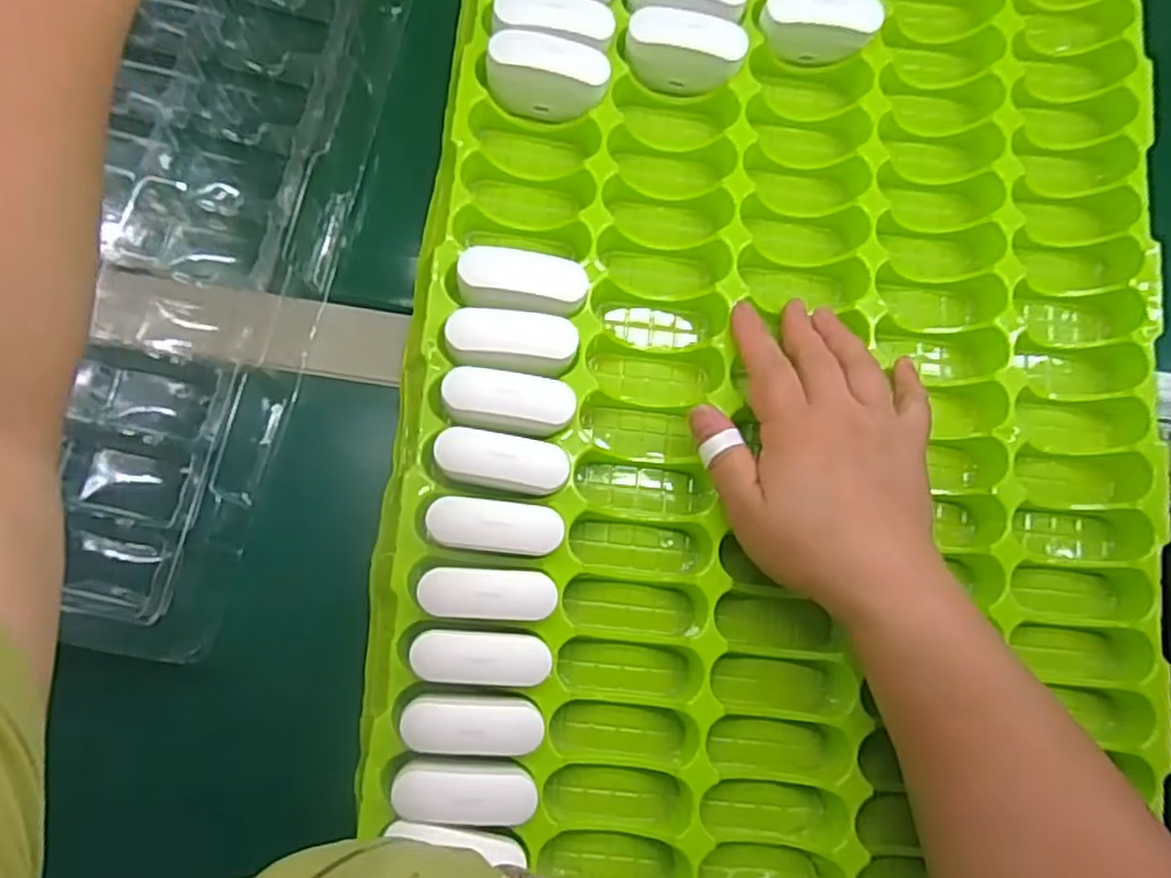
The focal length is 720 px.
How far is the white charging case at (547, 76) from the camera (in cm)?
40.0
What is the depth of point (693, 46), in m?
0.395
